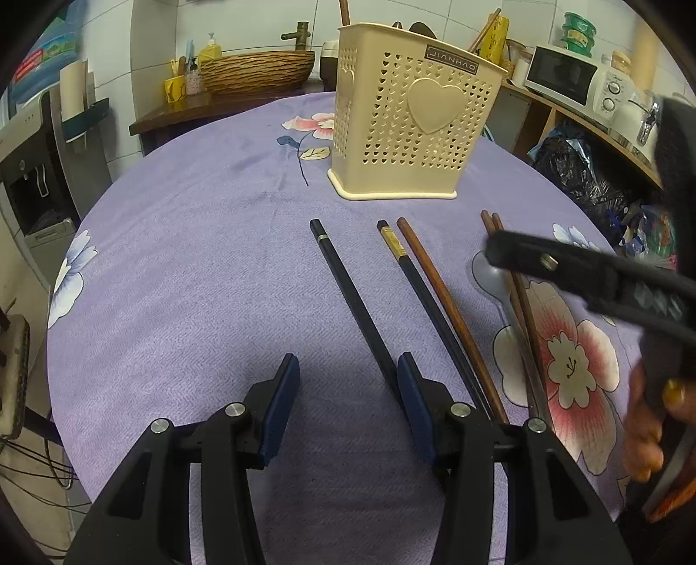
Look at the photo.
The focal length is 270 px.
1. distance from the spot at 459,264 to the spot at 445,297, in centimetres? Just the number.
4.4
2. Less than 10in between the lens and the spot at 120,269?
yes
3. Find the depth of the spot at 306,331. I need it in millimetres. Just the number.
141
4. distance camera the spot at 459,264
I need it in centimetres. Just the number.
19.2
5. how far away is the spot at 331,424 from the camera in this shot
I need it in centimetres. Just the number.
11.2
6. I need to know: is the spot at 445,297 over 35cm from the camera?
no
